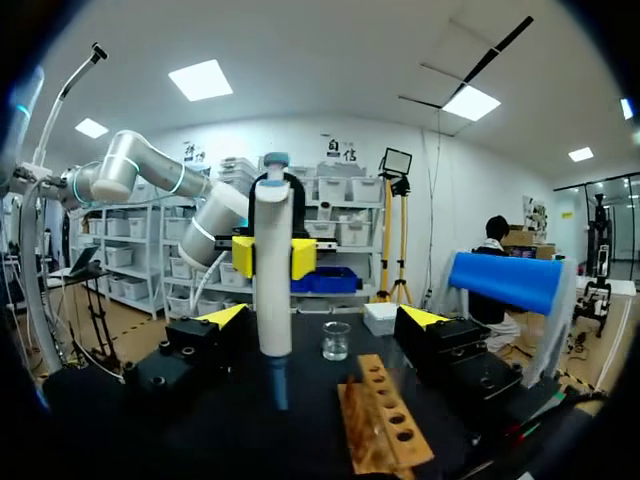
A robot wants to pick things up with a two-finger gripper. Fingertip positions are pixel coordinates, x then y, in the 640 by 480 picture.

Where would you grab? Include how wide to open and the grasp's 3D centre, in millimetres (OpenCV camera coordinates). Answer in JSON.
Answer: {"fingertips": [[318, 337], [353, 338]], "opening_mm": 84, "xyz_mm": [29, 248, 457]}

